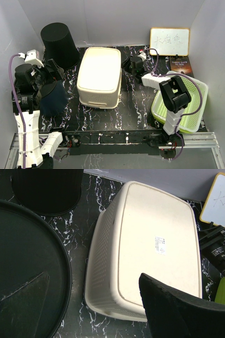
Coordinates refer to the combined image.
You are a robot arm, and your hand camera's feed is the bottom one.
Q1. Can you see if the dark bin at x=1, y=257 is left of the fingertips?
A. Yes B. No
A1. A. Yes

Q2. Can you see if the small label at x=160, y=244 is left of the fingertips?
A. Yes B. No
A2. B. No

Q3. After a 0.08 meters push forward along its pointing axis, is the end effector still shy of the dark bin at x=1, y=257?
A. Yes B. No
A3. B. No

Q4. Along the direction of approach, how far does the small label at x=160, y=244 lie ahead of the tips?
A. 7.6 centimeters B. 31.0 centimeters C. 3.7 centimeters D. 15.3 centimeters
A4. D. 15.3 centimeters

